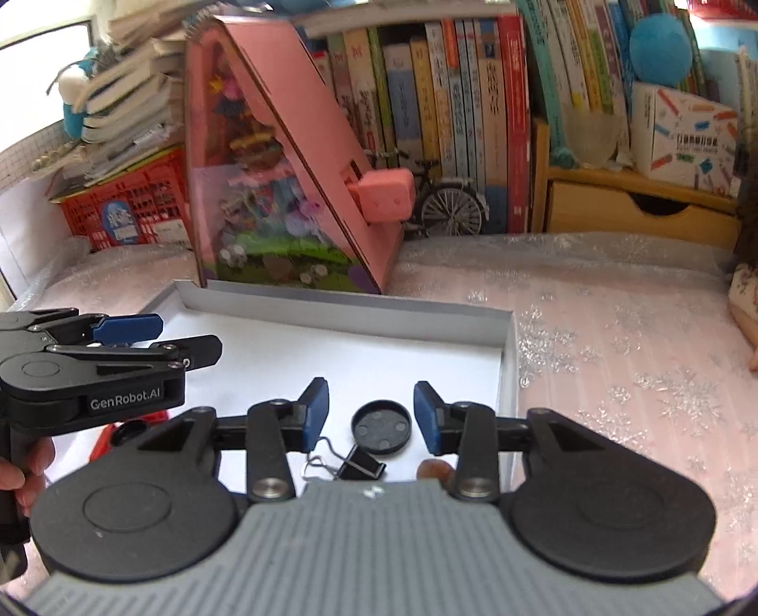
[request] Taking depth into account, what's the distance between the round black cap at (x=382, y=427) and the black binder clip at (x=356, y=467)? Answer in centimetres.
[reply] 3 centimetres
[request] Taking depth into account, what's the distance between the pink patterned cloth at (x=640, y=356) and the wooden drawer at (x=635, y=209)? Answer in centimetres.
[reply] 15 centimetres
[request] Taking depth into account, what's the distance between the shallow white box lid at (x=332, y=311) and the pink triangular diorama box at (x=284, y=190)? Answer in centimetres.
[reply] 10 centimetres
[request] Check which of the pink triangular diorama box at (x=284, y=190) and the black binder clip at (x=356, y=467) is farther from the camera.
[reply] the pink triangular diorama box
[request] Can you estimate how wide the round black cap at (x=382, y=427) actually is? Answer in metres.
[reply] 0.03 metres
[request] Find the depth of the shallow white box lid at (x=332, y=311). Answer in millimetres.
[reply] 254 millimetres
